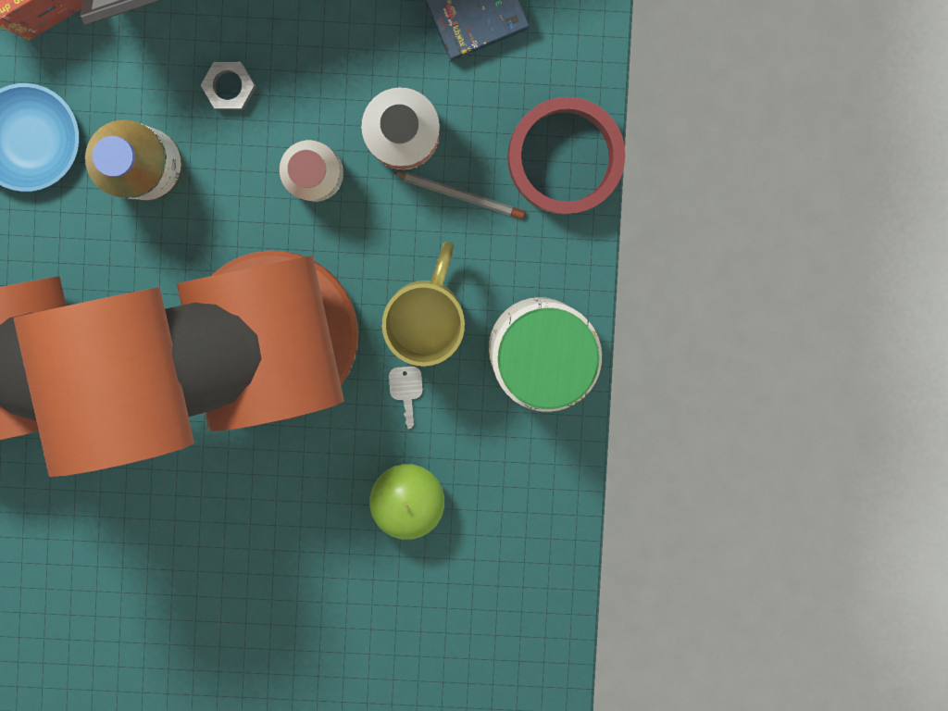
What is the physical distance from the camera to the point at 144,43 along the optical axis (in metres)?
1.62

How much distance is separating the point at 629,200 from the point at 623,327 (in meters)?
0.16

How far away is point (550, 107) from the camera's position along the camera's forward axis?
158.2 cm

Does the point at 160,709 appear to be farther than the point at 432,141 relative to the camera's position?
Yes

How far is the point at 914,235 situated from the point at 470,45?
3.120ft

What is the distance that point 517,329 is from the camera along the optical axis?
149.4 centimetres

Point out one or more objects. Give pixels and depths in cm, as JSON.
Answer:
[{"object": "pencil", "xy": [461, 194], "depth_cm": 162.6}, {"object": "bottle", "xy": [401, 128], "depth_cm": 149.0}]

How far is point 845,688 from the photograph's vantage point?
2404 millimetres

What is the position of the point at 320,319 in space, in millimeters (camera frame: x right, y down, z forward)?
(-118, -28, 1491)

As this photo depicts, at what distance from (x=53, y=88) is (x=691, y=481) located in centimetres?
105.5

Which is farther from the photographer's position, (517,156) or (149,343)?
(517,156)

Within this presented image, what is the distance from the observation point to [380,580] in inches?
65.06

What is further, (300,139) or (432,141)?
(300,139)

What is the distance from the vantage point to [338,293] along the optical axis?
1.60m

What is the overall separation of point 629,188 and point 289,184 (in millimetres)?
883

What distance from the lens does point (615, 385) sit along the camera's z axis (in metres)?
2.38

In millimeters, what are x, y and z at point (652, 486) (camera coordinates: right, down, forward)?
(220, 162, 2384)

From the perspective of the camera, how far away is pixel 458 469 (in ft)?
5.41
